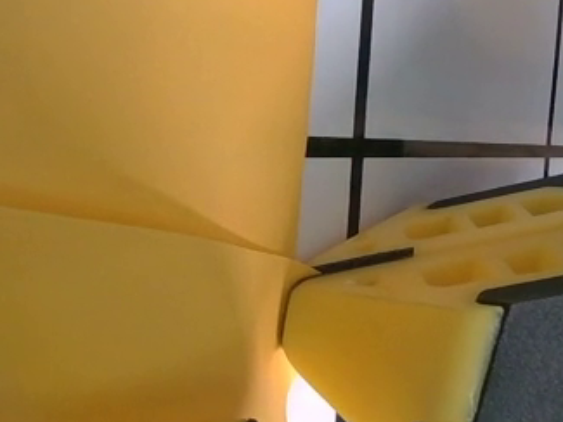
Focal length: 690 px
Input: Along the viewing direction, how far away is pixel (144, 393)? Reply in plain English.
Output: Judging by eye, pixel (144, 393) is 10.5 cm from the camera.
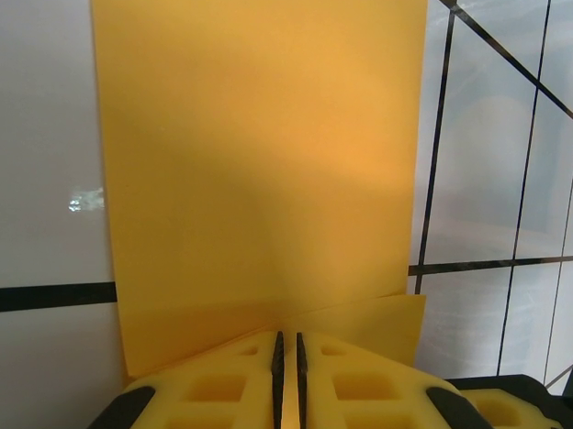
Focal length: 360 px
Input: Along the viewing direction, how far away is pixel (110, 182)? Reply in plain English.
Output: Judging by eye, pixel (110, 182) is 6.6 cm from the camera.
